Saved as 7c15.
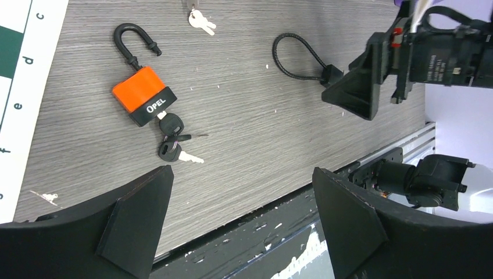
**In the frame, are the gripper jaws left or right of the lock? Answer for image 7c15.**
Right.

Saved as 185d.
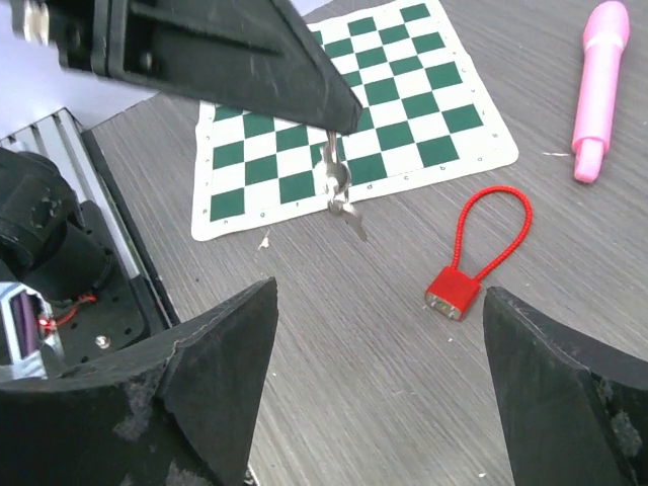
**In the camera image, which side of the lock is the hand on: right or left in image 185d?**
Left.

